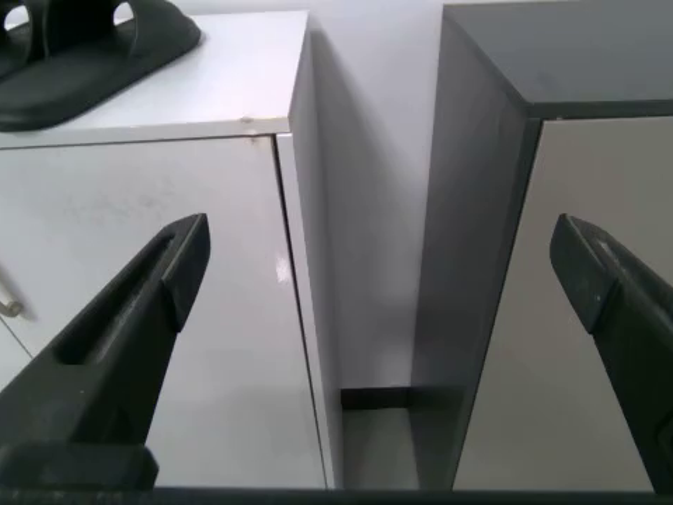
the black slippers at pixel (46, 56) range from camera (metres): 0.353
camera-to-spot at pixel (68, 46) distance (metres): 0.366
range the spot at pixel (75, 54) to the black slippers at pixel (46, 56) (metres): 0.022
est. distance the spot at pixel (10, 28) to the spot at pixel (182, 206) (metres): 0.251
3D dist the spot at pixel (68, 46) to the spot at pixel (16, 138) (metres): 0.109
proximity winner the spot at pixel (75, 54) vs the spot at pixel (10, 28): spot at pixel (75, 54)
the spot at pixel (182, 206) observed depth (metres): 0.331
